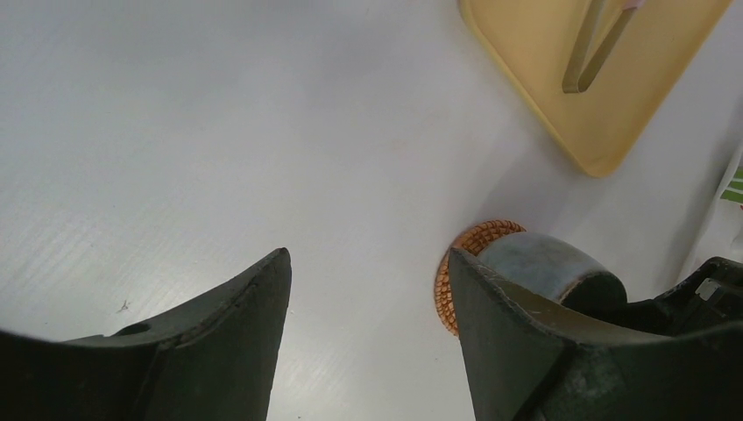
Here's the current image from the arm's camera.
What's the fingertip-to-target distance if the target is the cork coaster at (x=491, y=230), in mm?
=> 182 mm in a straight line.
